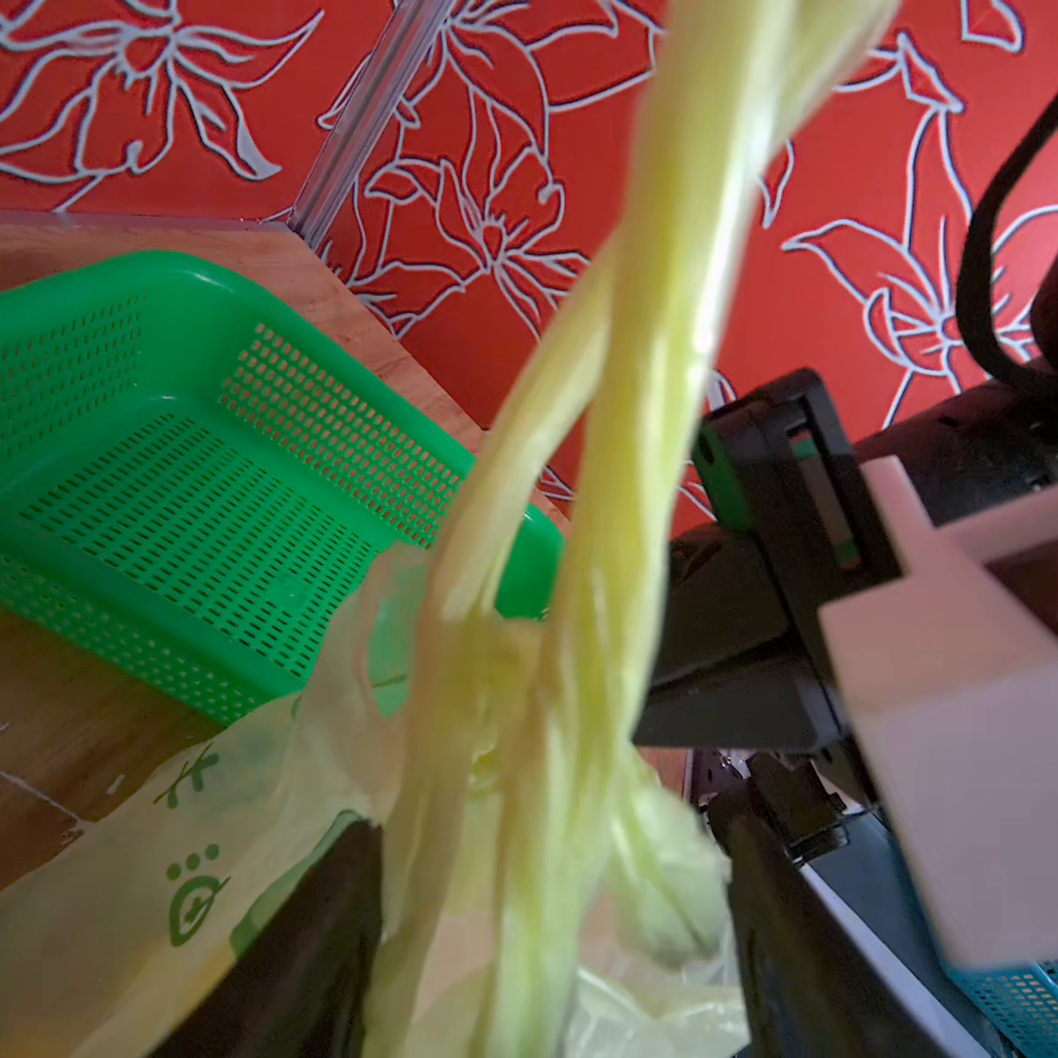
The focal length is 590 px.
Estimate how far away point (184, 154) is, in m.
0.55
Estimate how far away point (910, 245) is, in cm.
60.8
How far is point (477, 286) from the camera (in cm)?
75.2
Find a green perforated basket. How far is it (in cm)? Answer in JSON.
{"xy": [164, 468], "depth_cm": 39.7}
